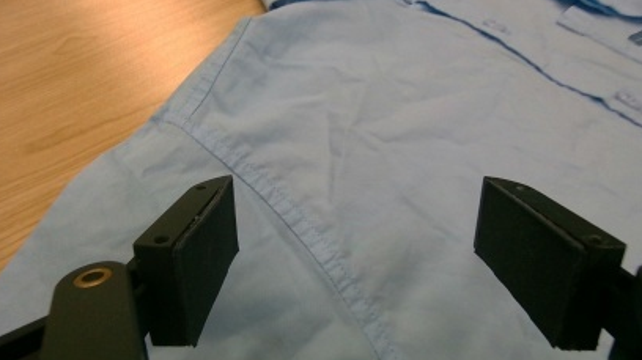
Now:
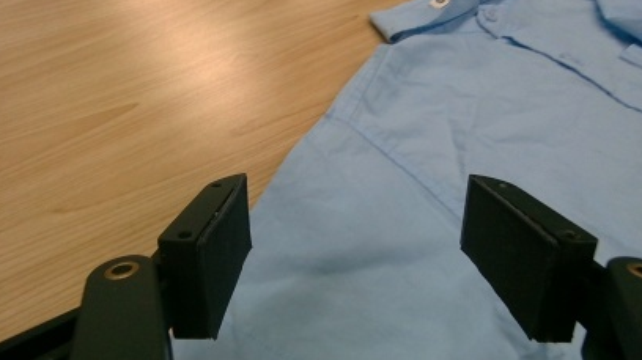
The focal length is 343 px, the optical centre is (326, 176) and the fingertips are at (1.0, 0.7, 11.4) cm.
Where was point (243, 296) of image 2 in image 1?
out of view
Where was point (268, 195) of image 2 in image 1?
[31, 243]
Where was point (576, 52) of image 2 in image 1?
[504, 18]
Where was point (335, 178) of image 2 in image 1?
[141, 211]
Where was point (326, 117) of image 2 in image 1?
[152, 120]
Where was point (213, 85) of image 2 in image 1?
[20, 81]
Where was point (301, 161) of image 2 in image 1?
[90, 189]
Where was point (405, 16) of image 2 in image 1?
out of view
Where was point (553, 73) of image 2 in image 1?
[472, 45]
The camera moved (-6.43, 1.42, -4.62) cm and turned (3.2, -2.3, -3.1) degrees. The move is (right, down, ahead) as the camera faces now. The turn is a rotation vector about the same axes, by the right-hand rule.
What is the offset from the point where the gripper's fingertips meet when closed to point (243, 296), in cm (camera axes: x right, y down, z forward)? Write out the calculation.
In image 1: out of view, so can't triangulate
Depth ≈ 13.8 cm
Right of the camera = (x - centre x) * depth / focal length = (243 - 326) * 13.8 / 343 = -3.3 cm
Down from the camera = (y - centre y) * depth / focal length = (296 - 176) * 13.8 / 343 = 4.8 cm
From the fingertips = (right, down, depth) - fingertips = (-3.3, 4.8, 13.8) - (1.0, 0.7, 11.4) = (-4.3, 4.1, 2.4) cm
Would closing now pinch that exact spot? no
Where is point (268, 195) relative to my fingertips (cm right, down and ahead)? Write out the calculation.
In image 1: (31, 243)
Lens distortion: small
Corrected for the turn = (31, 243) rotated by (-3.2, 2.3, 3.1) degrees = (48, 245)
Shift in x = 48 - 268 = -220 px
Pixels from centre = 48 - 326 = -278 px
Depth = (focal length * move right - pixels from centre * move ahead) / shift = (343 * (-6.43) - (-278) * (-4.62)) / (-220) = (-2205.49 - 1284.36) / (-220) = -3489.85 / (-220) = 15.9 cm
Right of the camera = (x - centre x) * depth / focal length = (268 - 326) * 15.9 / 343 = -2.7 cm
Down from the camera = (y - centre y) * depth / focal length = (195 - 176) * 15.9 / 343 = 0.9 cm
From the fingertips = (right, down, depth) - fingertips = (-2.7, 0.9, 15.9) - (1.0, 0.7, 11.4) = (-3.7, 0.2, 4.5) cm
Would closing now pinch that exact spot? no
